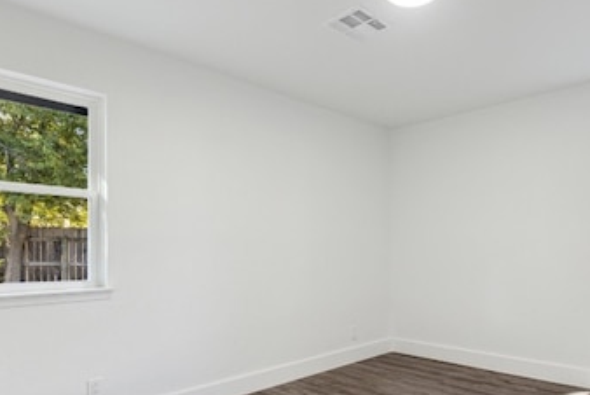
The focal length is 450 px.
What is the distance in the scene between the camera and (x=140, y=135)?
3.52 m

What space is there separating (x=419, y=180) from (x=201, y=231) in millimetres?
2482

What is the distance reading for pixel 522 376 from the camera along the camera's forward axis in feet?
12.1

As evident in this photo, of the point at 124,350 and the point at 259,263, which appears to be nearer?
the point at 124,350

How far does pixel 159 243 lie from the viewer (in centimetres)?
351

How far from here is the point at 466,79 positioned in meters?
3.69

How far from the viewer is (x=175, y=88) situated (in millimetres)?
3713

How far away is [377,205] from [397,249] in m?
0.56

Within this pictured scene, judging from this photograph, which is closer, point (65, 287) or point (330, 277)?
point (65, 287)

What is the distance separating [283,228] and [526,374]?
2.66 m

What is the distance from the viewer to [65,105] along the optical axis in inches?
134

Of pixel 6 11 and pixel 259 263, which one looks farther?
pixel 259 263

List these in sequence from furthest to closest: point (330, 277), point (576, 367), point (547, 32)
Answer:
point (330, 277) → point (576, 367) → point (547, 32)

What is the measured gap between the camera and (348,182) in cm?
485

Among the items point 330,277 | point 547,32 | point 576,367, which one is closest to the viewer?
point 547,32

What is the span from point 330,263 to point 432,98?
1899mm

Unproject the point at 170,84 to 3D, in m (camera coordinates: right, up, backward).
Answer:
(-0.85, 0.79, -3.69)

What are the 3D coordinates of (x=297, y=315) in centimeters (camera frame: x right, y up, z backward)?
(5, -114, -425)

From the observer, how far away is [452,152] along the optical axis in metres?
4.62

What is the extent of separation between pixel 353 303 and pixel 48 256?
2.76 m

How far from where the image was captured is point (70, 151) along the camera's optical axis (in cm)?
337

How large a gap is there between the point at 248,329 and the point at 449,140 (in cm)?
280

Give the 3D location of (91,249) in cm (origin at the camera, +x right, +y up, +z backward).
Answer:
(-131, -38, -335)
